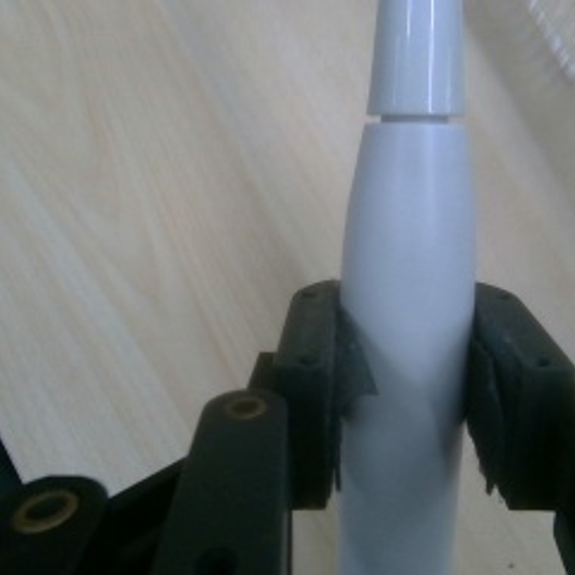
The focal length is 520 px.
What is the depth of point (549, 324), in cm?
18.3
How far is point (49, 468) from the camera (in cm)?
16.6
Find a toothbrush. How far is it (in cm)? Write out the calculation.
Pixel: (410, 224)
Edge pixels: (341, 286), (473, 288)
Size in pixels = √((473 − 341)² + (288 − 286)²) = 132 px
True size ≈ 2.2 cm
Depth = focal length × true size ÷ size in pixels = 520 × 2.2 ÷ 132 = 8.7 cm
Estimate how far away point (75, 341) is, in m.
0.172
